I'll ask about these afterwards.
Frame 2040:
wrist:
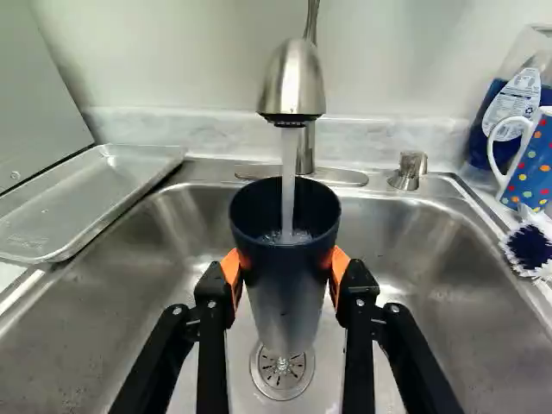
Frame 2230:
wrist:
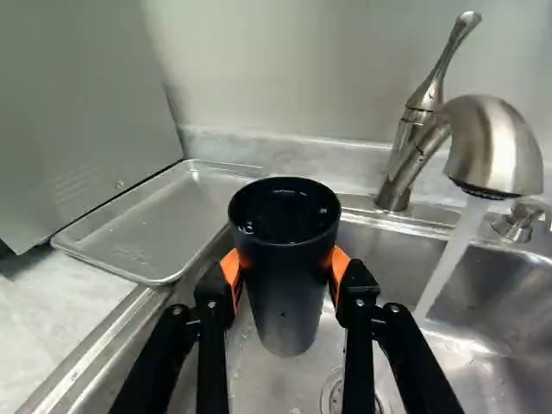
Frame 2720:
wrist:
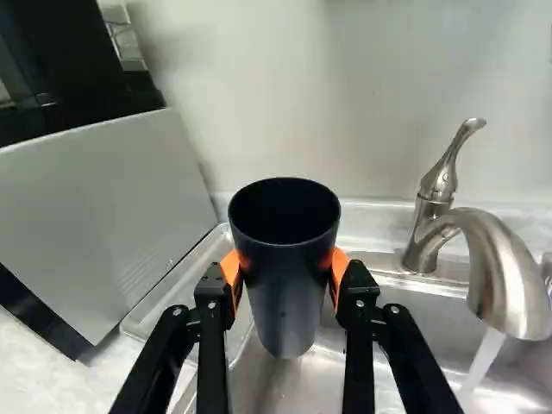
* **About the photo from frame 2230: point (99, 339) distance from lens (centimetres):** 21
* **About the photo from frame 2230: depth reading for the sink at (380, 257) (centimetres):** 39
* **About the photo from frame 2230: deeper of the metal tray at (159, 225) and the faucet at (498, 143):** metal tray
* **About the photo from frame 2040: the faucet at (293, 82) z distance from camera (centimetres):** 14
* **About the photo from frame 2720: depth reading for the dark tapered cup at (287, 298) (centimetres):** 14
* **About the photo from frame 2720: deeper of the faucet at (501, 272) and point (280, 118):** point (280, 118)
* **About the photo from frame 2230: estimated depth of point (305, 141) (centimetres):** 45
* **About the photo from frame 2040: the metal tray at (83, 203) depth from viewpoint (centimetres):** 35
